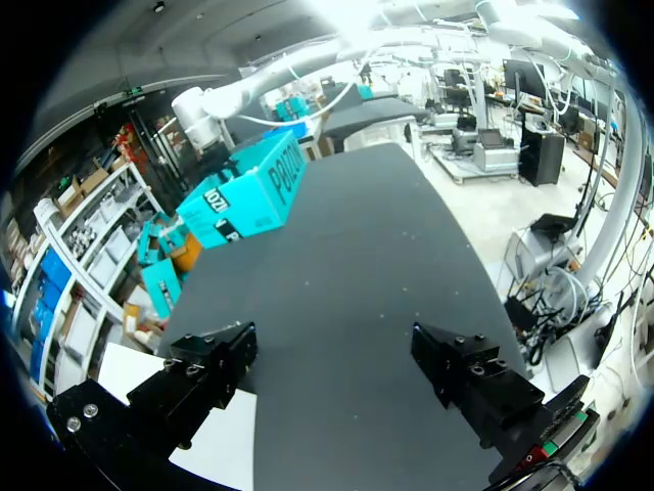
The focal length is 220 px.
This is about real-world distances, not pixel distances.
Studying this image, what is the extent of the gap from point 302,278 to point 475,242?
4.118 ft

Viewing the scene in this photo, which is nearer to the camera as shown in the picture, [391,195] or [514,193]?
[391,195]

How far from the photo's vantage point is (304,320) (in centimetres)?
31.7

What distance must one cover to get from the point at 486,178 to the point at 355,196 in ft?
6.058

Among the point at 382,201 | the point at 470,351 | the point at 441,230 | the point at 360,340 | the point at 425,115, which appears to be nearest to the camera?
the point at 470,351

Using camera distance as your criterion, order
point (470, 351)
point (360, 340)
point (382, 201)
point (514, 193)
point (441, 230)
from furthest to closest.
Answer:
point (514, 193)
point (382, 201)
point (441, 230)
point (360, 340)
point (470, 351)

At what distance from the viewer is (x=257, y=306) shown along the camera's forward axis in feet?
1.194

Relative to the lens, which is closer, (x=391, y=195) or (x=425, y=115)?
(x=391, y=195)

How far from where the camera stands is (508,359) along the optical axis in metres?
0.178

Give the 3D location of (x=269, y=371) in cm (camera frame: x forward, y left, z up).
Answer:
(26.8, 9.7, -17.1)

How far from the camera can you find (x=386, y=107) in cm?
138.9

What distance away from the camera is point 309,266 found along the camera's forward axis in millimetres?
397

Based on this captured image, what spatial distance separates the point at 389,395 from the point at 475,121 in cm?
261.4

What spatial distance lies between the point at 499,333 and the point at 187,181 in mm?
4526

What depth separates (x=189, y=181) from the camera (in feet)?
10.774

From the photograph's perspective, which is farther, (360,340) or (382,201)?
(382,201)

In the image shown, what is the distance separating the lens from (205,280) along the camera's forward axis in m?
0.468

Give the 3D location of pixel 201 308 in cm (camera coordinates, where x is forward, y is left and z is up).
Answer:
(40.2, 29.9, -12.2)

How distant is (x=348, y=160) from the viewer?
0.707m

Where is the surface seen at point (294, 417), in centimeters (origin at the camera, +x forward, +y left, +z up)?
(21.2, 5.3, -20.8)

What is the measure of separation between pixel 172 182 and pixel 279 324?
3.348 m

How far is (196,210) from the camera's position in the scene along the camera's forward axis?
0.470 m

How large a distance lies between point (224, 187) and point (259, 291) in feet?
0.824
